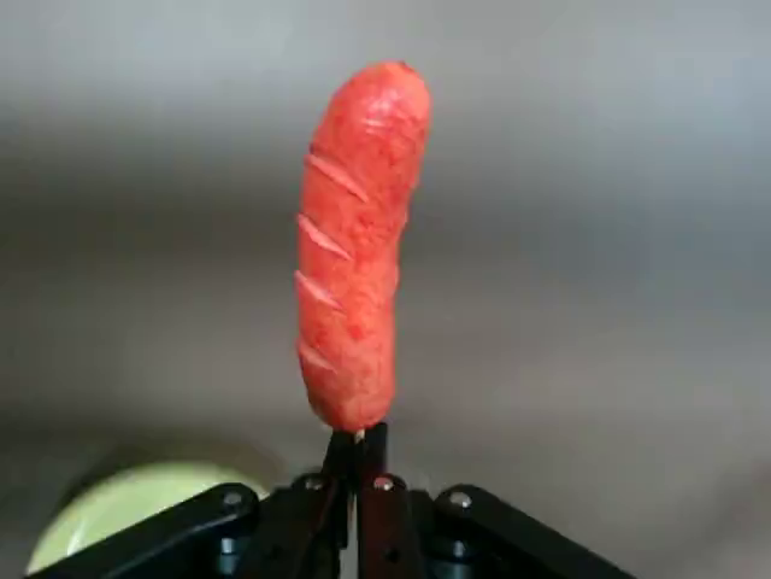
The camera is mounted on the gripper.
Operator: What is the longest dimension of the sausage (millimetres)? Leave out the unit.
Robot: 84
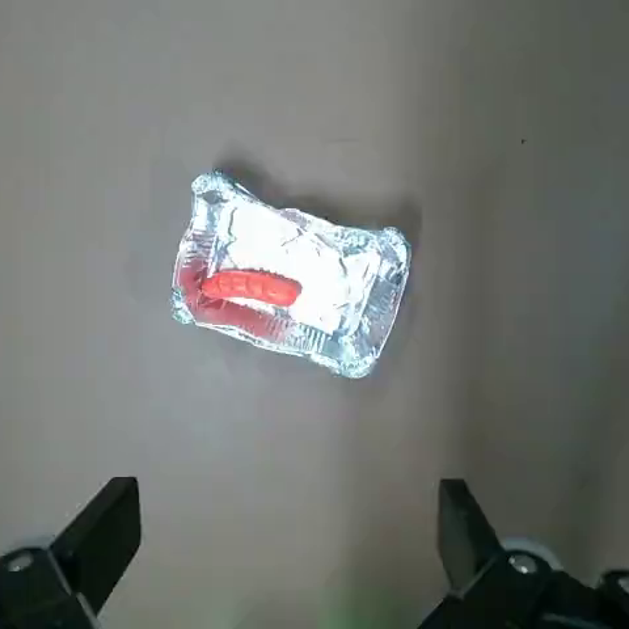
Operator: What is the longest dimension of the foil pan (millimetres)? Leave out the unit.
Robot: 229
